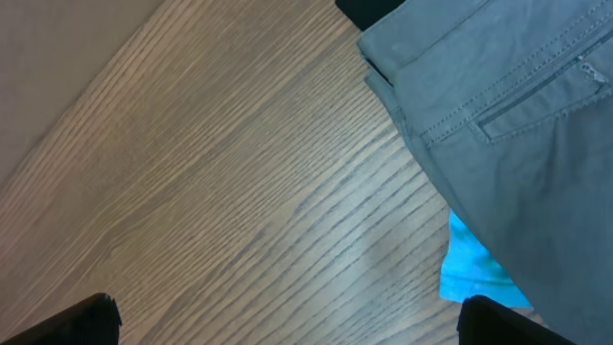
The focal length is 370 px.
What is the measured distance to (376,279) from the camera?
278mm

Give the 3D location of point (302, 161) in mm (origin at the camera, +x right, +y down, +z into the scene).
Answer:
(-4, -9, 307)

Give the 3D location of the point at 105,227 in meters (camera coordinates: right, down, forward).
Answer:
(-0.212, 0.058, 0.371)

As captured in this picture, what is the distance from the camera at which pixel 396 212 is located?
0.913 feet

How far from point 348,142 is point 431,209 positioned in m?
0.082

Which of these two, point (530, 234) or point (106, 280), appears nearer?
point (530, 234)

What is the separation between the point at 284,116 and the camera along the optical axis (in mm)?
317

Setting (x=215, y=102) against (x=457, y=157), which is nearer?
(x=457, y=157)

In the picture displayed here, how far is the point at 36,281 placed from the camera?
0.397 m

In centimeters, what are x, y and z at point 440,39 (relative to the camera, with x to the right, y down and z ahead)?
(9.0, -8.9, 25.2)

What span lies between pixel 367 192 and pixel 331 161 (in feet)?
0.127

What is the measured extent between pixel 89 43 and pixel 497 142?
0.381m

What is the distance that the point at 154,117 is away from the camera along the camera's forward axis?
0.364m

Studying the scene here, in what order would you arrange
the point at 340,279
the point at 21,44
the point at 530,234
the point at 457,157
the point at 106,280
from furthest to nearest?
the point at 106,280 → the point at 21,44 → the point at 340,279 → the point at 457,157 → the point at 530,234

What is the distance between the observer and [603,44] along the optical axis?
0.710 ft

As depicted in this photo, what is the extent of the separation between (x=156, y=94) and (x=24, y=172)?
213 millimetres

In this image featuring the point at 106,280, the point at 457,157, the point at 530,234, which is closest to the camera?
the point at 530,234

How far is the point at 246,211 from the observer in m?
0.319

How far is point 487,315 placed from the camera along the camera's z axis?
8.4 cm

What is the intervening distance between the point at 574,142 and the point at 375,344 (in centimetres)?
18.8

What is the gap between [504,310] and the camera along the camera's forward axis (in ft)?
0.269

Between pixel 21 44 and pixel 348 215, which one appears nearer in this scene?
pixel 348 215

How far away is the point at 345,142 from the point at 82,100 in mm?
308
